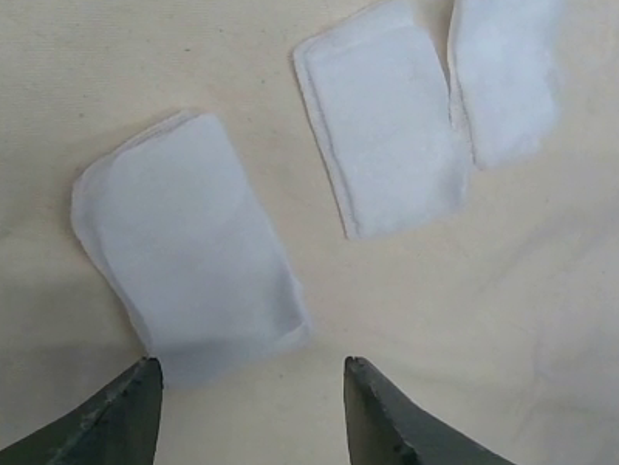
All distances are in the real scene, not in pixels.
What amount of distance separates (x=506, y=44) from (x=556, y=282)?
4.30 inches

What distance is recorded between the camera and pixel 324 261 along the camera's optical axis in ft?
0.664

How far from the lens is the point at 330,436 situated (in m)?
0.211

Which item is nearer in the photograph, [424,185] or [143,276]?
[143,276]

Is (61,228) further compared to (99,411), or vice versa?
(61,228)

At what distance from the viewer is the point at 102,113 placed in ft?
0.515

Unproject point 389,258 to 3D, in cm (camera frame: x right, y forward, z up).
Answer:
(2.8, 21.8, -0.9)

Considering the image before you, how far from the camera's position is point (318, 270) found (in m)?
0.201

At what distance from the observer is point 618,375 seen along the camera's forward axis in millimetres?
314

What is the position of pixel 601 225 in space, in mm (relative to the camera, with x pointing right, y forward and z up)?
(137, 289, 3)

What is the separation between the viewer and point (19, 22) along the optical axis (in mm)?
144

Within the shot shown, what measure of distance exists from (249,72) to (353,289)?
0.080 m

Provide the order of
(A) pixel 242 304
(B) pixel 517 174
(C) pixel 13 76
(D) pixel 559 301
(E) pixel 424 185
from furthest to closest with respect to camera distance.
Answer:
(D) pixel 559 301, (B) pixel 517 174, (E) pixel 424 185, (A) pixel 242 304, (C) pixel 13 76

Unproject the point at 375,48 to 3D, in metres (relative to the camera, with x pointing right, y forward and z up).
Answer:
(0.021, 0.202, 0.060)

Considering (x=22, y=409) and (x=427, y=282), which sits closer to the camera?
(x=22, y=409)

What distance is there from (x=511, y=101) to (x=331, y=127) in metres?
0.083

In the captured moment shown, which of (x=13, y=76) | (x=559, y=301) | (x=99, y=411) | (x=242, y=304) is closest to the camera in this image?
(x=99, y=411)

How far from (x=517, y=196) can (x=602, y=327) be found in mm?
99

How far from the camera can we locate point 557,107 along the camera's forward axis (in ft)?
0.843

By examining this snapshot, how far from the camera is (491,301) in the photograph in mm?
251

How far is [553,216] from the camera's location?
0.267 metres

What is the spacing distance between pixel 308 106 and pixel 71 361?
103 mm
